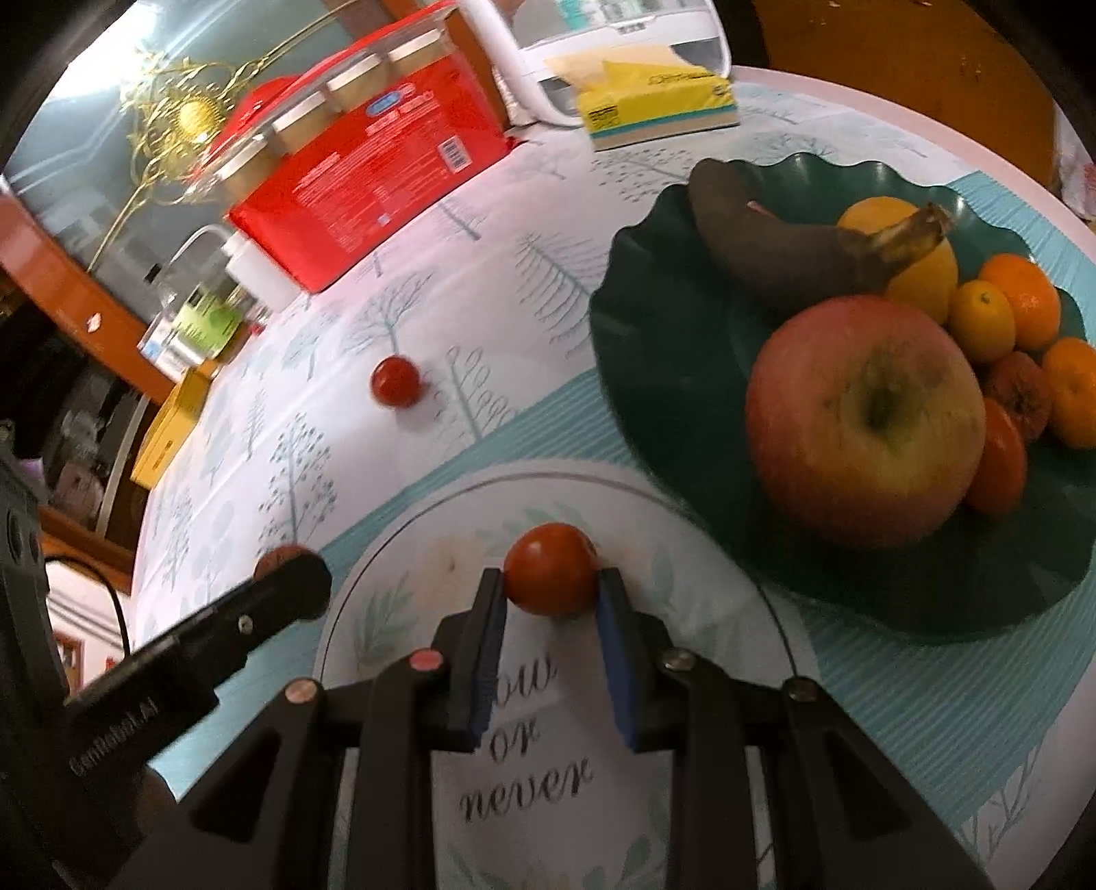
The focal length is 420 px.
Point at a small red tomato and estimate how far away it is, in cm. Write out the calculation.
Location: (549, 569)
Edges: (503, 569), (596, 569)
Size in the image = 596 - 503 = 93 px
Physical size ≈ 2.7 cm
Distance = focal length * physical size / size in the image = 420 * 2.7 / 93 = 12.2 cm
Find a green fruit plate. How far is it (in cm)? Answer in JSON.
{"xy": [679, 341], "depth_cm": 14.7}
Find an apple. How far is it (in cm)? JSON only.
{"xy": [865, 412], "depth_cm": 6.6}
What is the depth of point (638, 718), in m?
0.07
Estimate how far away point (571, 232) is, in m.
0.23
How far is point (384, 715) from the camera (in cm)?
6.0
